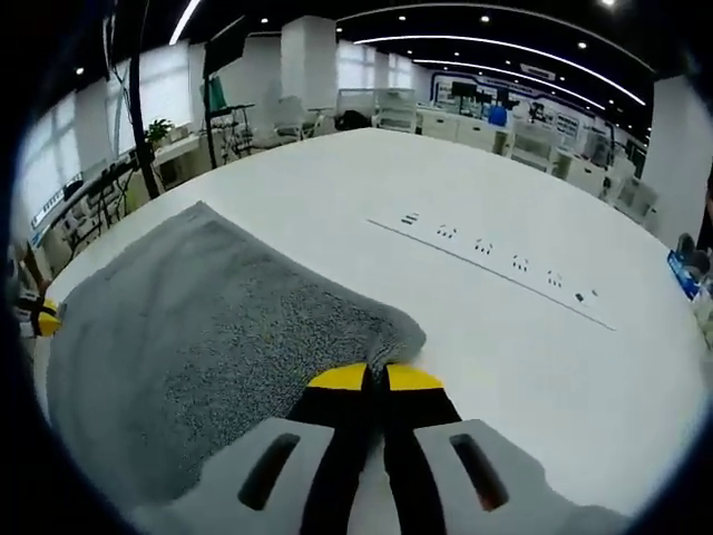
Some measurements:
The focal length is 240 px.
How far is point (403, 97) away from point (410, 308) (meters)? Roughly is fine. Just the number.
2.68
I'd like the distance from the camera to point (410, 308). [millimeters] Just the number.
161
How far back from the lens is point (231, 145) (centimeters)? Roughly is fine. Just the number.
175
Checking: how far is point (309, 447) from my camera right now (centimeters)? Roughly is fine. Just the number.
5
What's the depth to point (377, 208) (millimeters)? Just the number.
272
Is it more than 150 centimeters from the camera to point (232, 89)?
yes
